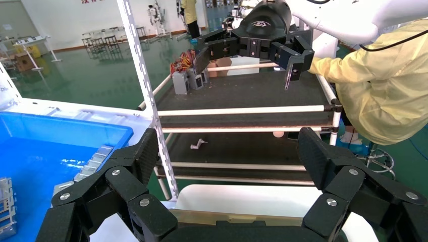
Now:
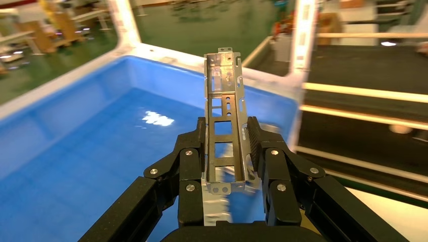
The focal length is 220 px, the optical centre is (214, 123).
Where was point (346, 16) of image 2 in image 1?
hidden
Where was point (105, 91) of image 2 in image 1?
out of view
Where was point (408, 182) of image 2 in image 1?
[284, 173]
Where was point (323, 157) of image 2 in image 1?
[224, 168]
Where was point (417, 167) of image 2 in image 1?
[290, 160]
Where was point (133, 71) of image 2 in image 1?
[8, 124]
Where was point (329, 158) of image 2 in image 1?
[229, 167]
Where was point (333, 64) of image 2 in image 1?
[219, 92]
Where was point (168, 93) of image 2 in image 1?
[43, 137]
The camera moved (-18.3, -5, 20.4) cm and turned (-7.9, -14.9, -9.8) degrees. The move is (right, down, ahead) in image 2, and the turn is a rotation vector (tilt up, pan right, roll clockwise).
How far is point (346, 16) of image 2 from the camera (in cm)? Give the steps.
Same point in image 1: hidden, so can't triangulate
Depth ≈ 260.0 cm
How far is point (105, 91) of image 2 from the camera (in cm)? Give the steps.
Same point in image 1: out of view, so can't triangulate
Depth ≈ 41.8 cm
